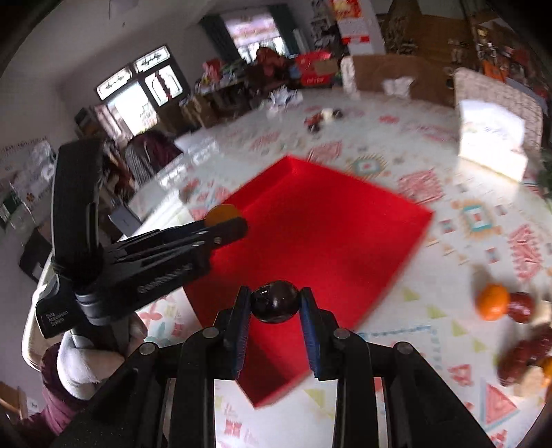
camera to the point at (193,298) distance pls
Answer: 217 mm
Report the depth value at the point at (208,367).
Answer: 61 mm
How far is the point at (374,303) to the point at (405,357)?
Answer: 86 mm
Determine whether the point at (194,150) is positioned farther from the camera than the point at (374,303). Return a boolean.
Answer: true
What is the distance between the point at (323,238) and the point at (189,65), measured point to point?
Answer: 5476 mm
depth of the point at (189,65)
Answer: 3391 mm
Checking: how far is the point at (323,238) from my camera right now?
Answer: 228 mm
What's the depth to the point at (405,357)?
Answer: 57 mm
